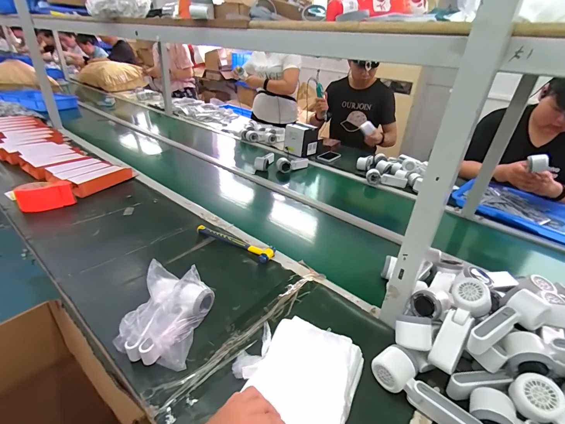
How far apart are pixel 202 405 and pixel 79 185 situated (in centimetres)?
87.0

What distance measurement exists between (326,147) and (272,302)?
116.9 cm

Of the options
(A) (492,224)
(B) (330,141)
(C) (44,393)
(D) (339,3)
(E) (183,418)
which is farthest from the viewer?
(B) (330,141)

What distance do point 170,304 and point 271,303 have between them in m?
0.212

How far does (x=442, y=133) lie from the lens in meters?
0.433

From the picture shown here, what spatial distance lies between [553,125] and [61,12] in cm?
206.2

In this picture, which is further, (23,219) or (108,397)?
(23,219)

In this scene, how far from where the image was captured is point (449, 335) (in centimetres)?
50.7

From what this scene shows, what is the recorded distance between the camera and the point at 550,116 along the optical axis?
119.0 centimetres

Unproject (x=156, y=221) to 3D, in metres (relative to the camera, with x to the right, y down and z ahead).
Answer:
(-0.395, 0.030, 0.920)

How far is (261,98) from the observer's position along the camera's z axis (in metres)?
2.023

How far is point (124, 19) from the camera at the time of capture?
2.967 feet

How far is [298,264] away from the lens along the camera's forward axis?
776mm

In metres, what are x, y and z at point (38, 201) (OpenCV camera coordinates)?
(-0.742, -0.031, 0.897)

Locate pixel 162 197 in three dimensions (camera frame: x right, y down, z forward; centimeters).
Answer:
(-42.7, -5.2, 105.1)

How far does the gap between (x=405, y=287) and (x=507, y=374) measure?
0.646ft

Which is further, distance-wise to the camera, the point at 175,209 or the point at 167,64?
the point at 167,64

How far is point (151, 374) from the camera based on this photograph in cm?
50.7

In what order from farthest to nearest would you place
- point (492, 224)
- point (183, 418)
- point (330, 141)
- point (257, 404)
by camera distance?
point (330, 141) > point (492, 224) > point (183, 418) > point (257, 404)

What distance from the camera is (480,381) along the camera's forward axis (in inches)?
18.86

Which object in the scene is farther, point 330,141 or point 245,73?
point 245,73

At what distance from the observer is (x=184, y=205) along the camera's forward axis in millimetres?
1009

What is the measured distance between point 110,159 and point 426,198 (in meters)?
1.310
